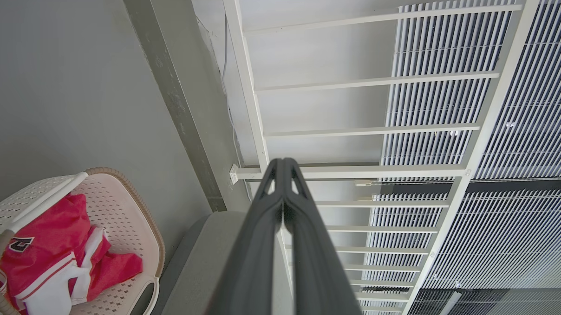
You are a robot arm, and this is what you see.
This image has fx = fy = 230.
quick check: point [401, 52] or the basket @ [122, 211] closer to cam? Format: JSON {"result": "basket @ [122, 211]"}
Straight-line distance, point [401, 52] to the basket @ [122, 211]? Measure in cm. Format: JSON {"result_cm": 86.8}
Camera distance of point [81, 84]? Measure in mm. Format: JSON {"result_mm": 426}
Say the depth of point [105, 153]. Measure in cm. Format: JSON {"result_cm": 47.9}
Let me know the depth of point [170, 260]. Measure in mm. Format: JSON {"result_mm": 668}
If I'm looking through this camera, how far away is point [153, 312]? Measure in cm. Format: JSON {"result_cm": 50.8}
